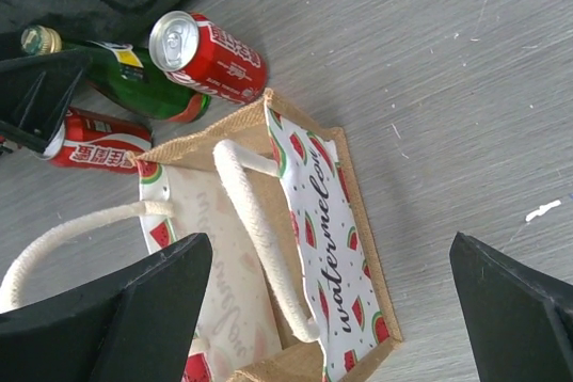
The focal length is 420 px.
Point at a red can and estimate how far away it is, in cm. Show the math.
Pixel: (200, 57)
Edge pixels: (189, 86), (226, 32)
Span in the image = √((226 − 189)² + (86 − 32)²) = 65 px
Physical span ≈ 6.0 cm
Distance from the camera = focal length × physical span ÷ span in the image = 420 × 6.0 ÷ 65 = 38.8 cm
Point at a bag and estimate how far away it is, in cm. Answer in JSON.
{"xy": [321, 187], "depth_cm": 34.9}
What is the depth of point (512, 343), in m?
0.098
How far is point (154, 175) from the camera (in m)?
0.338
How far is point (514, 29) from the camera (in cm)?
37.4
